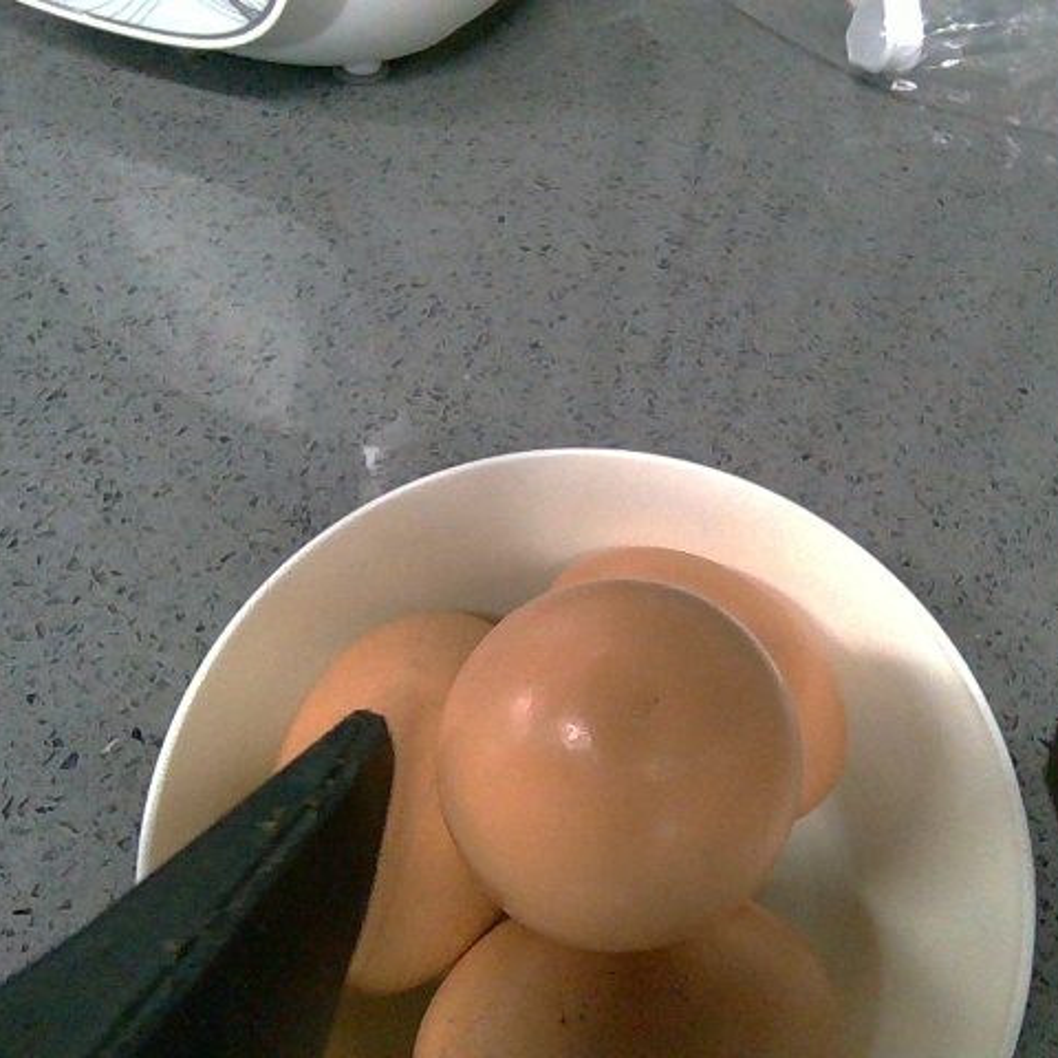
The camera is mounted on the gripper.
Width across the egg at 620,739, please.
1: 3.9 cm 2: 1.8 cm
1
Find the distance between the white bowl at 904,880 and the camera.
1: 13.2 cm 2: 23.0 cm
1
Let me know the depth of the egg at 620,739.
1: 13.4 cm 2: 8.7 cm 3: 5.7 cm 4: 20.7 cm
2
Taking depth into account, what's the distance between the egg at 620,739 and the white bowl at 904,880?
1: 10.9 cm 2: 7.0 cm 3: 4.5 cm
2
